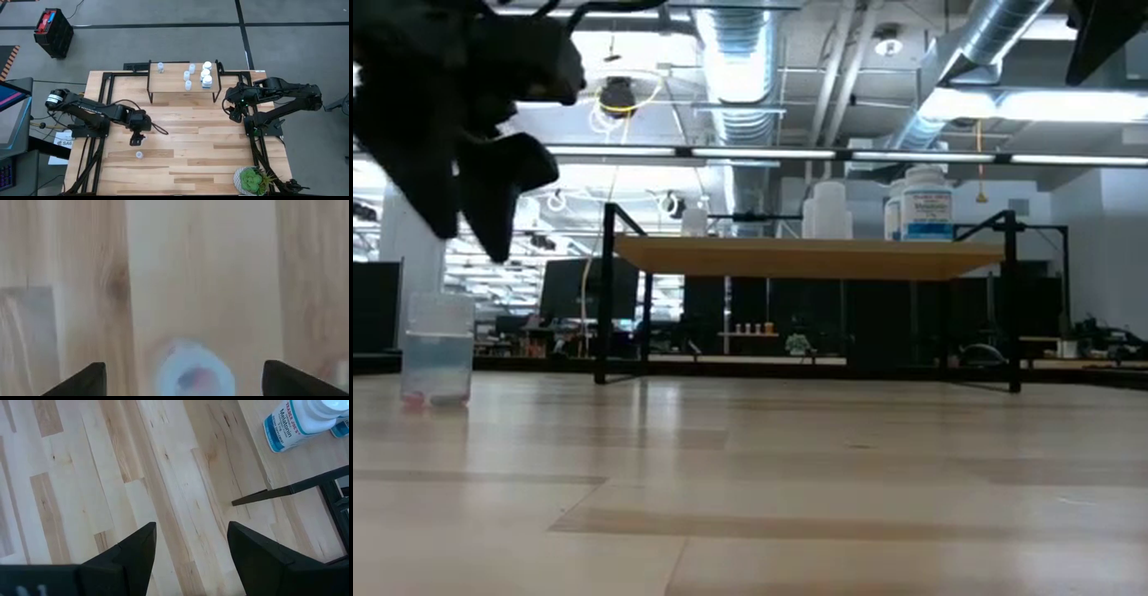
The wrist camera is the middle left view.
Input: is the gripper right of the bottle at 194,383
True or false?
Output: false
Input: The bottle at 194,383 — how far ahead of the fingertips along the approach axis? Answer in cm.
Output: 8 cm more.
